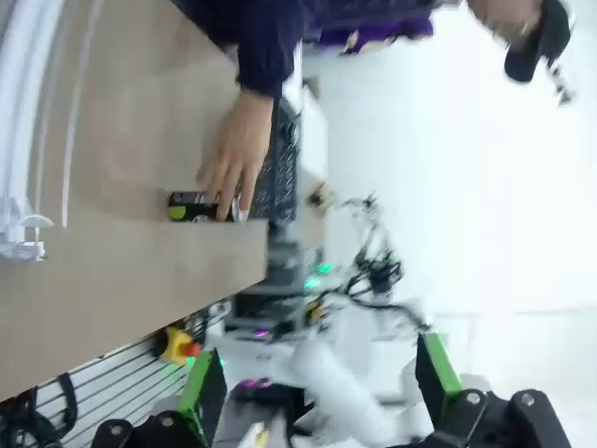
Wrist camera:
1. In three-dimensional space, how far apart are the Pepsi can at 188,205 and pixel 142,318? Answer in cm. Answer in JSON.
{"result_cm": 20.7}
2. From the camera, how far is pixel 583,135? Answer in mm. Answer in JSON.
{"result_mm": 3659}
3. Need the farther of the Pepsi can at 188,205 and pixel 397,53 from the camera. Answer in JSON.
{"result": "pixel 397,53"}
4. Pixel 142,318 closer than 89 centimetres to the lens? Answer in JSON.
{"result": true}
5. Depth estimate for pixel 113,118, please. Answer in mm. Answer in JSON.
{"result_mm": 462}
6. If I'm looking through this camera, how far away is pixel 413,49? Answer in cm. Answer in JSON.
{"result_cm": 431.4}
